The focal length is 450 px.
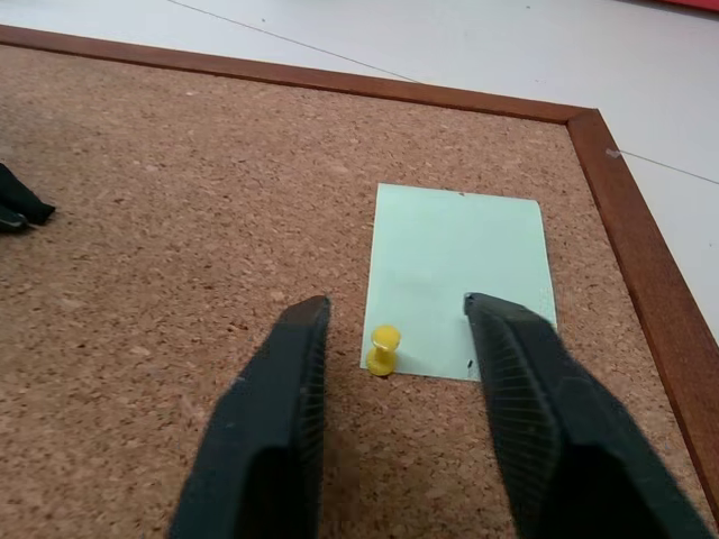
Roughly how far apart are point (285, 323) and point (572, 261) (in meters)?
0.102

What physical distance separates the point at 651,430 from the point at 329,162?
0.423ft

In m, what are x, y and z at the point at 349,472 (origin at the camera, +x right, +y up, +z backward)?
(-0.001, -0.042, -0.090)

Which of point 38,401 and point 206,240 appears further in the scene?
point 206,240

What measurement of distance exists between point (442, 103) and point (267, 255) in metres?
0.125

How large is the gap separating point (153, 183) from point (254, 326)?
0.235 feet

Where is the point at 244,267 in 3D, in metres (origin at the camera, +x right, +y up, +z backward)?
(-0.032, 0.000, -0.126)

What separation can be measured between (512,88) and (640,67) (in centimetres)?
11.1

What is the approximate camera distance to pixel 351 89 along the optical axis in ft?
0.682

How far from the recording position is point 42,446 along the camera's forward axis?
8.9 centimetres

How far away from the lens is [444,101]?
207 mm

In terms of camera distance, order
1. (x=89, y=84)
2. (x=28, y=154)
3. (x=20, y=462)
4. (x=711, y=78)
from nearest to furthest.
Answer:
(x=20, y=462) < (x=28, y=154) < (x=89, y=84) < (x=711, y=78)

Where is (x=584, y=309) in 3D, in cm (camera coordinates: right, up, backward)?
(6.6, -1.2, -12.6)

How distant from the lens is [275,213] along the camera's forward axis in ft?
0.473

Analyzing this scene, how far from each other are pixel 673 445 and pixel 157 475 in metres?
0.113

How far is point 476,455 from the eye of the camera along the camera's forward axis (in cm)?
9.4

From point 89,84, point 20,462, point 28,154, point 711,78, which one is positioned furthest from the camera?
point 711,78

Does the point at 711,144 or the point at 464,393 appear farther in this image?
the point at 711,144

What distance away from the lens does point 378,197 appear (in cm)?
15.3

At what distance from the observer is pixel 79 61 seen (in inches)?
8.32

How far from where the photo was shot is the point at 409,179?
0.536 ft

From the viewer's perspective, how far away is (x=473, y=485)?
9.0cm

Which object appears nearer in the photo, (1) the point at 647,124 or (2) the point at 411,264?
(2) the point at 411,264
